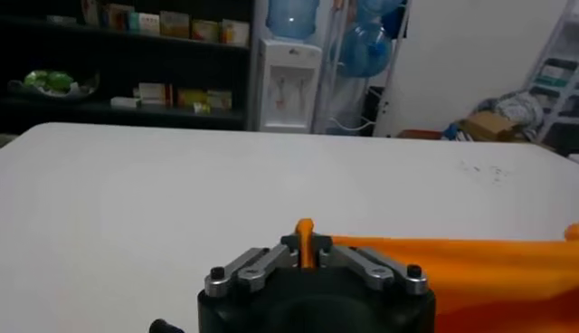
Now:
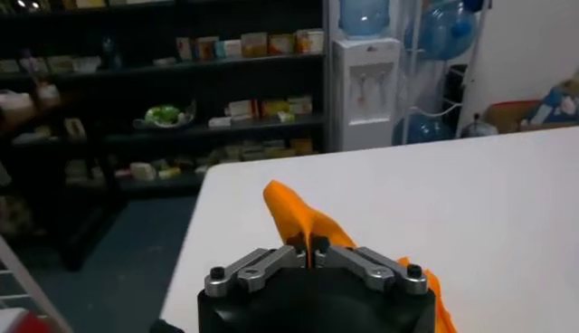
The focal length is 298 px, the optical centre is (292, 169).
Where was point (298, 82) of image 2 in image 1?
[221, 75]
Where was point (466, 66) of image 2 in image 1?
[382, 89]
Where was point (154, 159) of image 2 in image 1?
hidden
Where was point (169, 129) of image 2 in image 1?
[57, 100]
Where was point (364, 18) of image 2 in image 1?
[291, 19]
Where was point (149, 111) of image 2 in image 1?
[32, 73]
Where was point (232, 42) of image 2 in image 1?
[150, 16]
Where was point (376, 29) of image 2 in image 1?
[303, 35]
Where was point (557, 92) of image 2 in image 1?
[454, 128]
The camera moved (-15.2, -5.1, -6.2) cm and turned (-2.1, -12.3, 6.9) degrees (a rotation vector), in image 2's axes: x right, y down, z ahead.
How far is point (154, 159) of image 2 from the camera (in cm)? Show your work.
In image 1: hidden, so can't triangulate
Depth ≈ 201.0 cm
